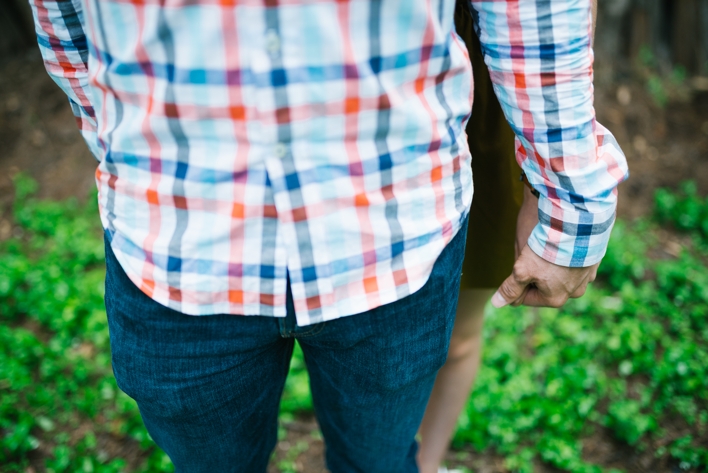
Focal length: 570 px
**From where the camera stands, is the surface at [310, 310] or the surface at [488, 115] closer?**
The surface at [310, 310]

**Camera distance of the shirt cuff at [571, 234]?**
27.2 in

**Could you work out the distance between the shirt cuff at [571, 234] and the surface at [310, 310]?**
12.9 in

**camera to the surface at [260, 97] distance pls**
21.6 in

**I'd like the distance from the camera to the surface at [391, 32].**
22.1 in

